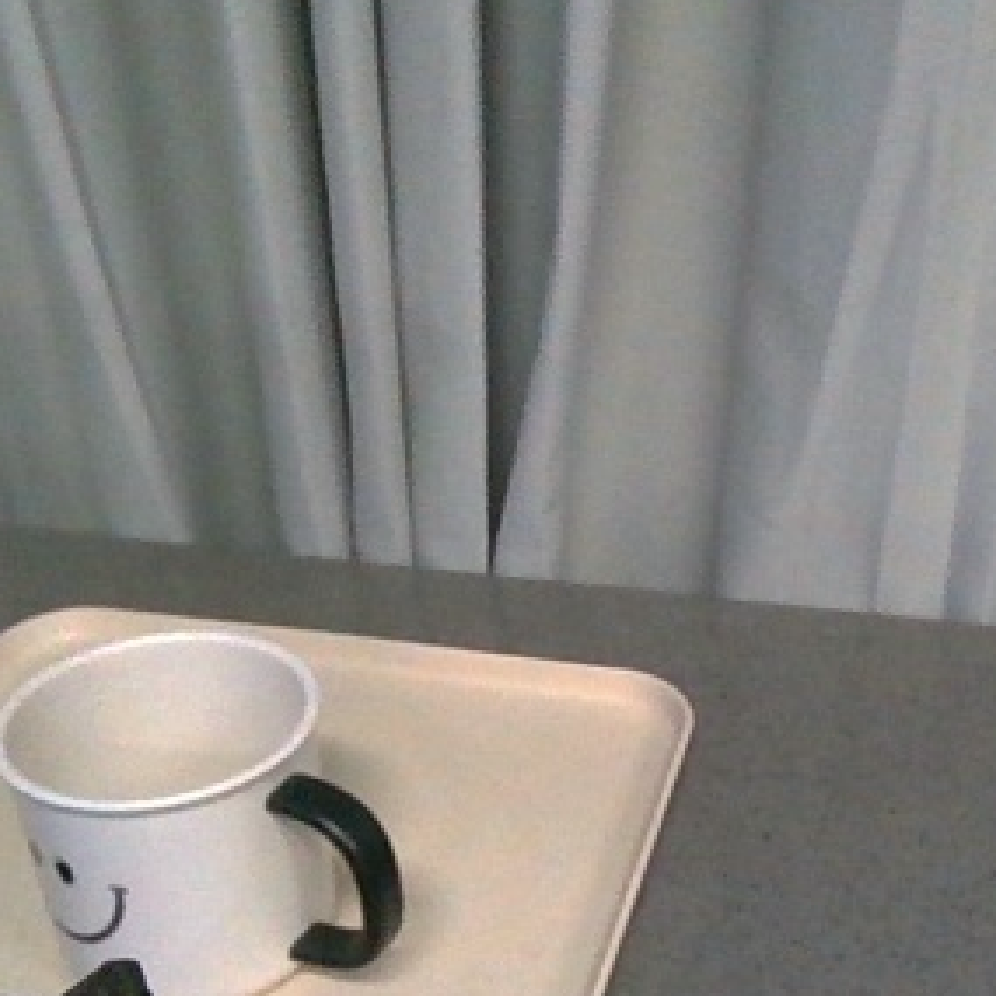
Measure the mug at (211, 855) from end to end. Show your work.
Actual size ~ 12.1 cm
Endpoints: (133, 636), (260, 991)
Size in the image = sqrt((260 - 133)**2 + (991 - 636)**2) = 377 px
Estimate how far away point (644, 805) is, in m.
0.52
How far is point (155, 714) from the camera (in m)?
0.45
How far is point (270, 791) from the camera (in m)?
0.39
